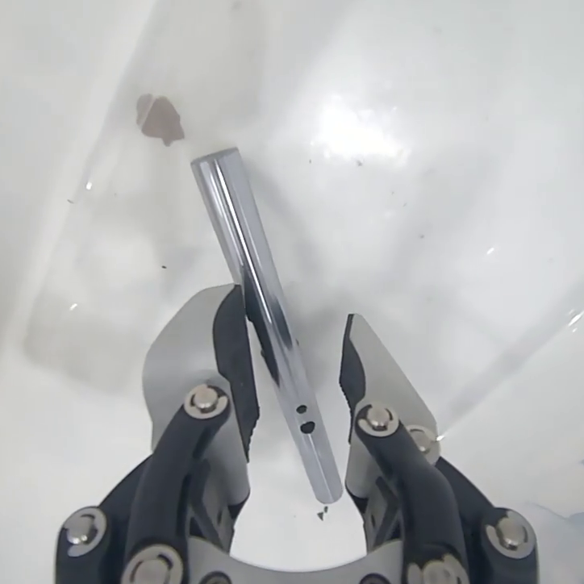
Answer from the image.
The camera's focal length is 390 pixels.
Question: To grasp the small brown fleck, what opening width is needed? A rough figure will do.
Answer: About 0.01 meters, judging by the image.

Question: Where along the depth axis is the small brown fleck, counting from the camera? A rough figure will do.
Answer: About 0.10 meters from the camera.

